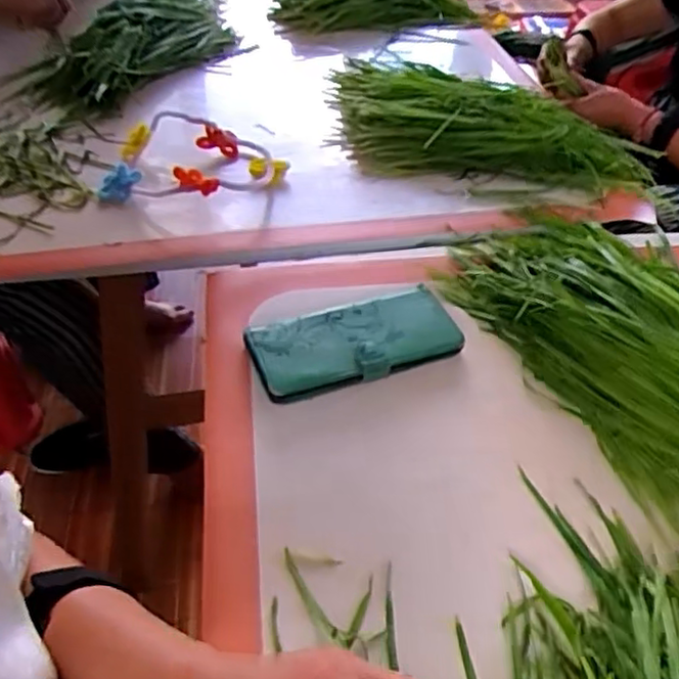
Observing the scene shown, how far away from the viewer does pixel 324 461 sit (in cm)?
48.7

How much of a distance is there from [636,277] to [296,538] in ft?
1.101

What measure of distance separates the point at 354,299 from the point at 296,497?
0.191 meters

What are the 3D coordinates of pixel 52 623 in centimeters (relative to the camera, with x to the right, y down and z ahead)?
(-14.6, 14.5, 35.5)

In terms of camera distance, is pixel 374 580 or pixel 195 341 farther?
pixel 195 341

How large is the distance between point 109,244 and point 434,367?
315 millimetres

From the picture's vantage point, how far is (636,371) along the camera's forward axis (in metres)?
0.498

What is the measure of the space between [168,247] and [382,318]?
0.215m

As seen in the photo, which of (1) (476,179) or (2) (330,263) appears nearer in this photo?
(2) (330,263)

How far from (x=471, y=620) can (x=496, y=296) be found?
279mm

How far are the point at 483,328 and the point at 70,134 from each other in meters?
0.507

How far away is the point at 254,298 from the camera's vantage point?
59.7 cm

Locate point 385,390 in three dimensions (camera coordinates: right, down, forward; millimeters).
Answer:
(35, 39, 532)

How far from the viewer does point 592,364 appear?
521 millimetres

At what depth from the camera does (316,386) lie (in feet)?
1.698

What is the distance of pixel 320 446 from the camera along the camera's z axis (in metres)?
0.497

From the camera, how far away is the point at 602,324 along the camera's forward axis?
52.5 centimetres

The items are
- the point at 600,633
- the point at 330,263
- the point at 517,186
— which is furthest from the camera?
the point at 517,186

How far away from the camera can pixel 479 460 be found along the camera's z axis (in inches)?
19.16

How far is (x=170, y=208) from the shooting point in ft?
2.213

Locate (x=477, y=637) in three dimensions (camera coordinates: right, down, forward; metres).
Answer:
(0.079, 0.171, 0.399)

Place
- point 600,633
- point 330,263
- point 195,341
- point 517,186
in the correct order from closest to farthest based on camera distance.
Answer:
point 600,633, point 330,263, point 517,186, point 195,341

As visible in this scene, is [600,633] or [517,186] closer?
[600,633]
